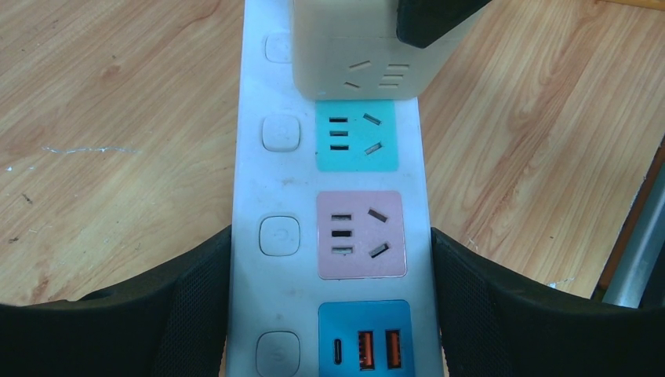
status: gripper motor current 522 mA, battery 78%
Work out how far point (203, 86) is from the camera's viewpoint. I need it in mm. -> 174 millimetres
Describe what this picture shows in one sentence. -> A white power strip with colored outlet panels lies on a wood-grain surface between black gripper fingers, with a white adapter at its upper end.
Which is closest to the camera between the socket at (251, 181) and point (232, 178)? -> the socket at (251, 181)
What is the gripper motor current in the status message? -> 522 mA
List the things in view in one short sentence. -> A power strip with buttons and USB ports, a white adapter, black gripper parts and a wood-grain surface are in view.
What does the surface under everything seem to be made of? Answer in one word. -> Wood
